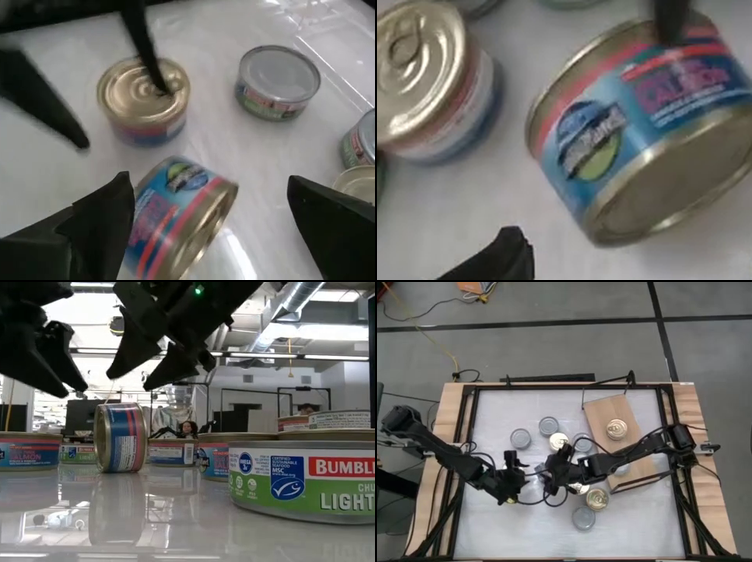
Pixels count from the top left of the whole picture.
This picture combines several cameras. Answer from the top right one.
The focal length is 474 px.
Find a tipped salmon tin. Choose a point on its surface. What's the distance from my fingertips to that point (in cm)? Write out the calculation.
Where the fingertips would meet: pixel (642, 252), depth ≈ 11.0 cm
Tipped salmon tin: pixel (650, 130), depth ≈ 14.0 cm
Ahead = object depth - fingertip depth = 14.0 - 11.0 = 3.0 cm
Right of the fingertips ≈ 0.5 cm
Down from the fingertips ≈ -3.1 cm
Total distance = sqrt(ahead^2 + right^2 + down^2) = sqrt(3.0^2 + 0.5^2 + (-3.1)^2) = 4.3 cm
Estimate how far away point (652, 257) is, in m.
0.215
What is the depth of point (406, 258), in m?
0.263
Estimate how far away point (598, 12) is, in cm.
27.4
